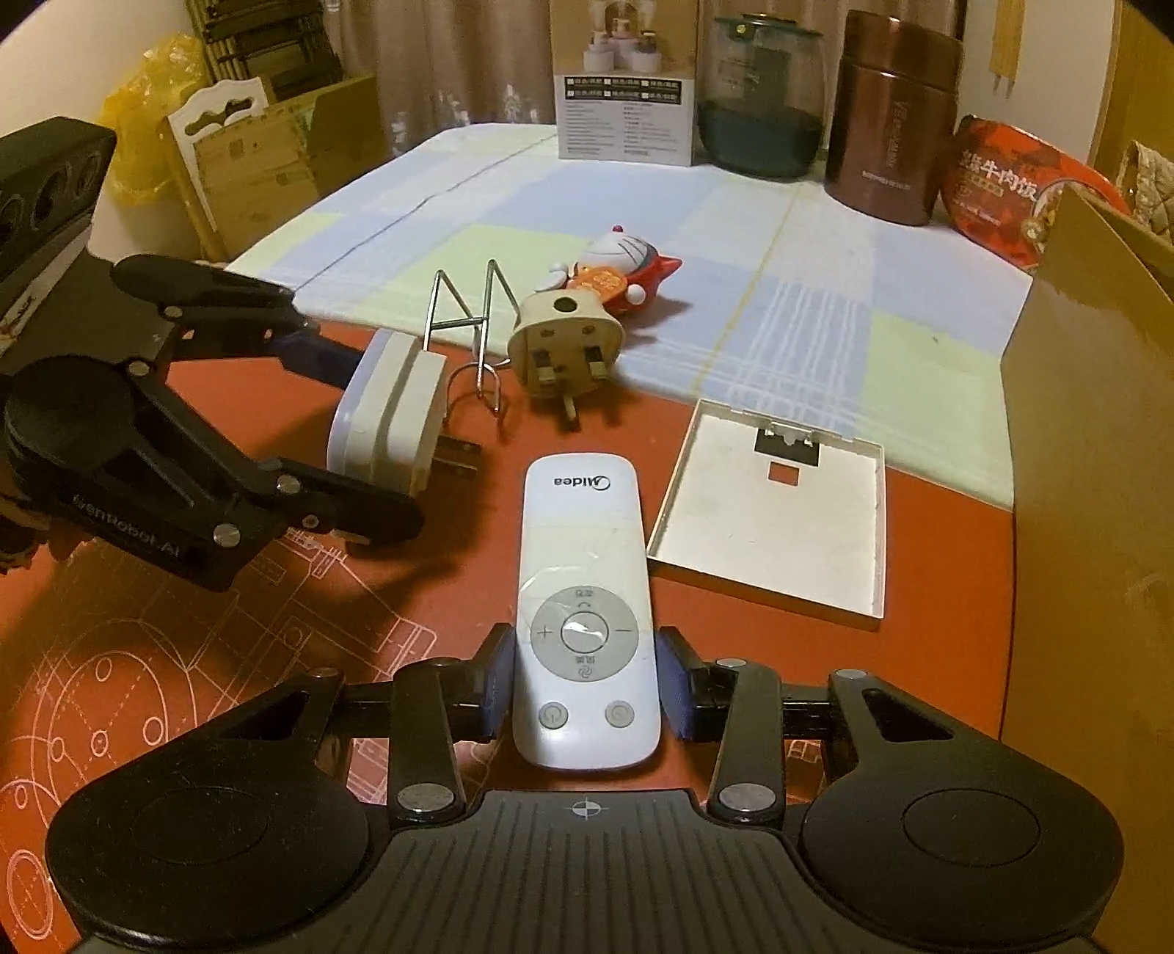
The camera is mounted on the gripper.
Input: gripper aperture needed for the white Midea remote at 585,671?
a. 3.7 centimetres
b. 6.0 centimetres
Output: a
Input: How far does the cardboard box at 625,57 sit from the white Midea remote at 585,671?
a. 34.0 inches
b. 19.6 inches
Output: b
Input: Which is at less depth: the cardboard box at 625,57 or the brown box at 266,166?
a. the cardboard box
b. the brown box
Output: a
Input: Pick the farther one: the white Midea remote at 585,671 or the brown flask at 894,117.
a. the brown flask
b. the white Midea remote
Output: a
